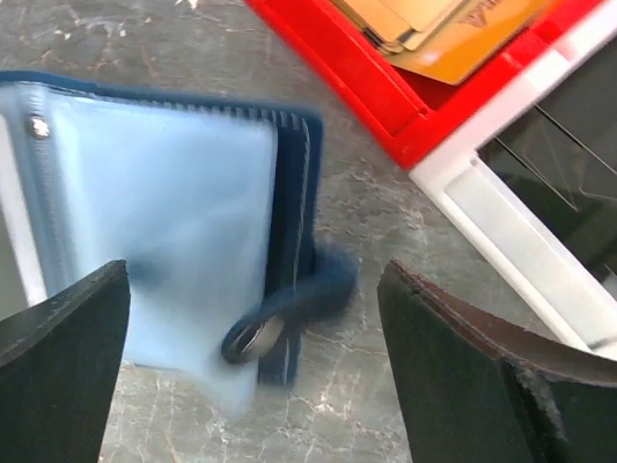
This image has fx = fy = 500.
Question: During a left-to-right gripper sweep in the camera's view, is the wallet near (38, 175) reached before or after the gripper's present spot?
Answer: before

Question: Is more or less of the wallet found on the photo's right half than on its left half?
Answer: less

